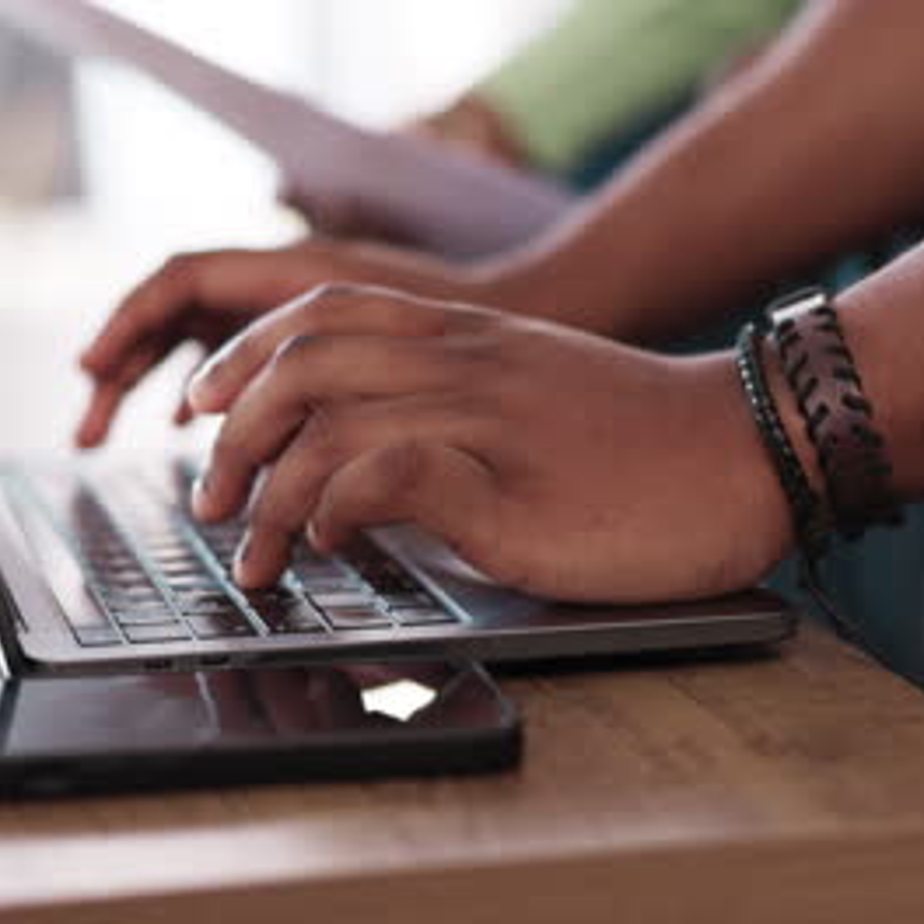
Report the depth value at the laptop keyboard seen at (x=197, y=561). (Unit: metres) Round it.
0.90 metres
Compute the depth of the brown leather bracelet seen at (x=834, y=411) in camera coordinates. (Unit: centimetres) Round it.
85 centimetres
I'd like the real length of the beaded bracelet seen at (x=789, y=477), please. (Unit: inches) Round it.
3 inches
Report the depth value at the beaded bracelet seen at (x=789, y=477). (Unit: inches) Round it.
33 inches
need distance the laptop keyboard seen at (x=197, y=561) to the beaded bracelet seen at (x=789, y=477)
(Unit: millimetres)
170 millimetres
